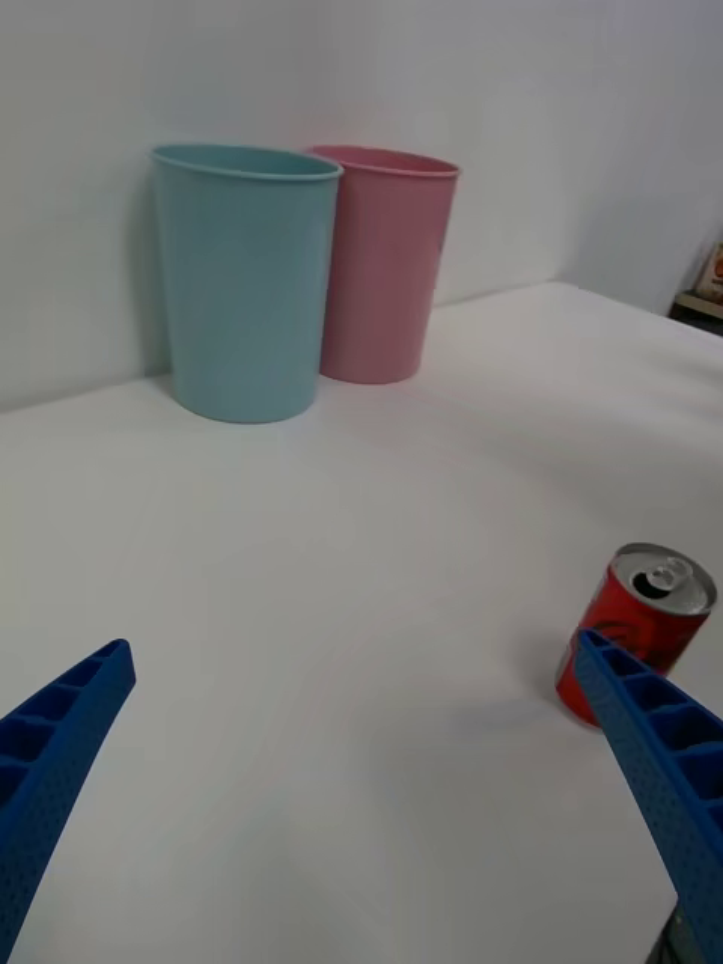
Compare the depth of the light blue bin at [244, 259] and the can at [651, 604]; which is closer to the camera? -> can
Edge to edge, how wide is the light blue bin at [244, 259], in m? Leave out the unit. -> 0.146
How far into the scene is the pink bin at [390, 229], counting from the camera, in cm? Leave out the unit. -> 57.8
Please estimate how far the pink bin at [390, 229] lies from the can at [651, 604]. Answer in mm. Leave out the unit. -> 440
